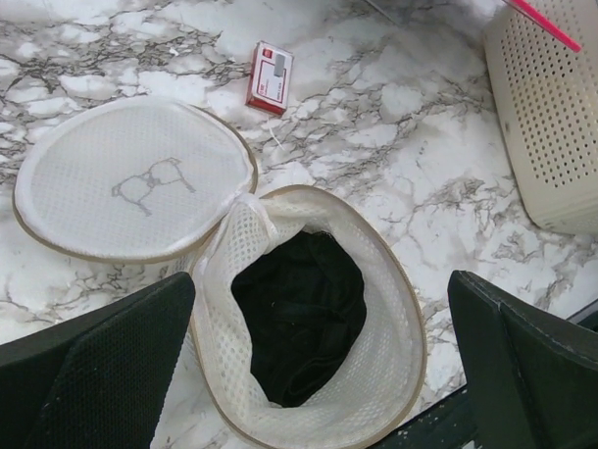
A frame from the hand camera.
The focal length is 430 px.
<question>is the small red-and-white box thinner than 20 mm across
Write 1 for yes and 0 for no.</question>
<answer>0</answer>
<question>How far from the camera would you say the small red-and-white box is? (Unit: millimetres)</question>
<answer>That's 425 mm.</answer>
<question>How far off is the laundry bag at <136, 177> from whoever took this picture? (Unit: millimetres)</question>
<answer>About 324 mm.</answer>
